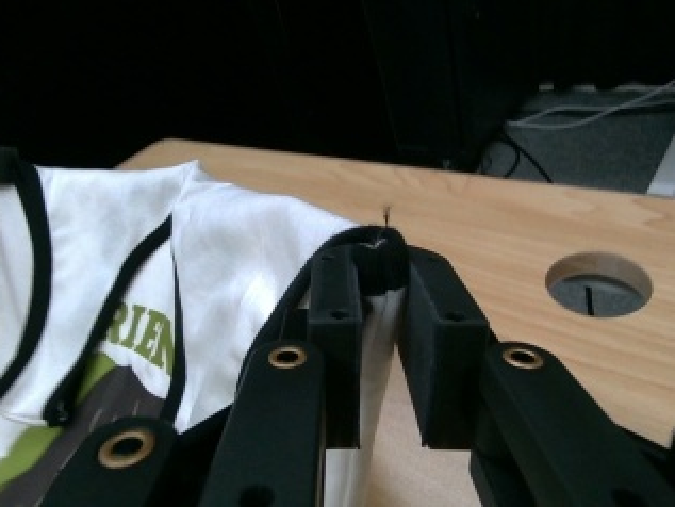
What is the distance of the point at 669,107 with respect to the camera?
163.7 centimetres

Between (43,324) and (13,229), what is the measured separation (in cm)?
6.6

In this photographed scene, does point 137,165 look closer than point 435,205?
No

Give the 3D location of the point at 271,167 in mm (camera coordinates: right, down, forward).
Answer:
(-66, -86, 463)

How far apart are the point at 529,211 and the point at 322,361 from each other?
273 millimetres

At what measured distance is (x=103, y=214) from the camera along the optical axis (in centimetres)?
28.1

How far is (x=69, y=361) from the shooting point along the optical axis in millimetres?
278

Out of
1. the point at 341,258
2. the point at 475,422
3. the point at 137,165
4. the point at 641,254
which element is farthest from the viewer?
the point at 137,165

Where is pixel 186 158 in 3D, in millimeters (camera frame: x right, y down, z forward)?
(-180, -113, 548)

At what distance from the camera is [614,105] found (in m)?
1.750

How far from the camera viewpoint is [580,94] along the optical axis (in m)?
1.890

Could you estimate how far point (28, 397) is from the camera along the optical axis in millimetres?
276

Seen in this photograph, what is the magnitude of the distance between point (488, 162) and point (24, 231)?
1615 millimetres

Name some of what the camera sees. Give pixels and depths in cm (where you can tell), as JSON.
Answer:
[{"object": "shirt", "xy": [235, 254]}, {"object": "black-trimmed strap", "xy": [373, 252], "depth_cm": 10.0}]

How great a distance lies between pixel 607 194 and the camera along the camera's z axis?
0.297m

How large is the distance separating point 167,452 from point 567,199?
310mm

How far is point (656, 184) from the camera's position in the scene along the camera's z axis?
1.308 m

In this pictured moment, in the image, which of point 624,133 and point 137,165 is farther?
point 624,133
